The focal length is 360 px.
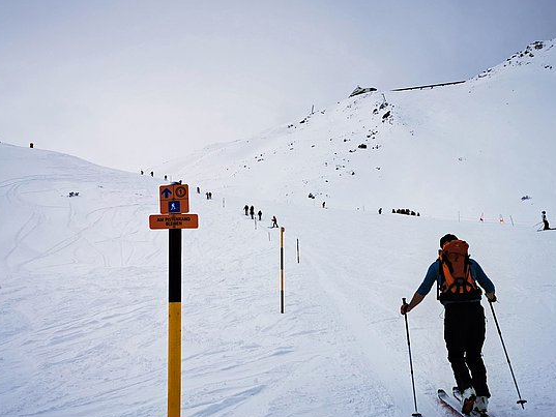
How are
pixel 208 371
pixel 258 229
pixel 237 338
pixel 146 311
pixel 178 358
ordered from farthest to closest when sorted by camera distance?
pixel 258 229, pixel 146 311, pixel 237 338, pixel 208 371, pixel 178 358

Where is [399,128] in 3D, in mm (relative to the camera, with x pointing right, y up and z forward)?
(25835, 16654, 77187)

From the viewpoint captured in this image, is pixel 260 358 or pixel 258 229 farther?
pixel 258 229

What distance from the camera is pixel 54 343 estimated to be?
7.44m

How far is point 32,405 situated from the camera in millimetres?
5007

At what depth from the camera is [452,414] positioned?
4.42 meters

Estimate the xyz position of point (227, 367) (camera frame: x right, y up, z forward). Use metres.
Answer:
(-0.89, -2.83, 6.19)

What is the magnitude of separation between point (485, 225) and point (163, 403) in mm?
25760

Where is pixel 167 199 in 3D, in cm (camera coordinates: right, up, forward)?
(-92, 7, 306)

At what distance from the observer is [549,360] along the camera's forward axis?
6.03 metres

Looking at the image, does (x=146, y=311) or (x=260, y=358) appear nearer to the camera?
(x=260, y=358)

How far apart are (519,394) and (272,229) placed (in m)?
21.6

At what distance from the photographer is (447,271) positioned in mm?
4638

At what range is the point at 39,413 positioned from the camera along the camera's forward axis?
188 inches

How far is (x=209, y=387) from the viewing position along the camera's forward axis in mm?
5400

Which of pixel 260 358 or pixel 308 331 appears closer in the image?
pixel 260 358

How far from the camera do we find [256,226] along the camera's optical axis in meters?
26.4

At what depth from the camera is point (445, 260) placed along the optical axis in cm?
467

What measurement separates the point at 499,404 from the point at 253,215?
24640 millimetres

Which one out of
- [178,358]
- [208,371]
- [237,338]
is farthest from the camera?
[237,338]

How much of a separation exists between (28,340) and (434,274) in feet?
26.6

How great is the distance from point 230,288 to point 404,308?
27.7 ft

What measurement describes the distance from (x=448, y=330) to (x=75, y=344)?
7.13 m
